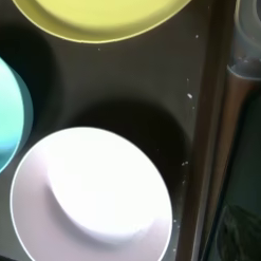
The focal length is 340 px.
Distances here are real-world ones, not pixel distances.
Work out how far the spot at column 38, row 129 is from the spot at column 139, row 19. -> Approximately 12.6 cm.
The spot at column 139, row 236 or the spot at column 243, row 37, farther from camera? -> The spot at column 139, row 236.
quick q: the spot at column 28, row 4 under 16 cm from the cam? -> No.
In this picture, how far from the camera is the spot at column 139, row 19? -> Approximately 27.8 cm.
